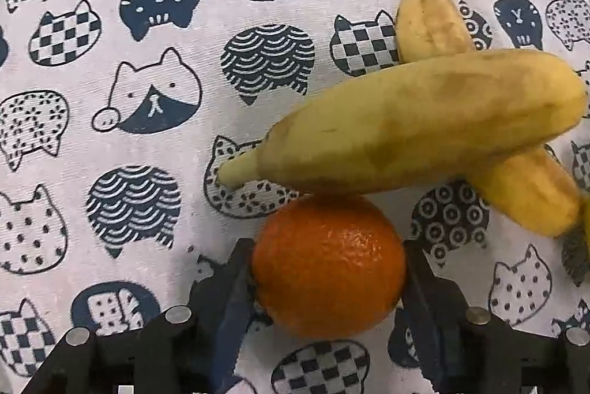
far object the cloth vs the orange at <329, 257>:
the cloth
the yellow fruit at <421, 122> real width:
0.030 metres
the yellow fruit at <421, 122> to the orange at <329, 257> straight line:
0.043 metres
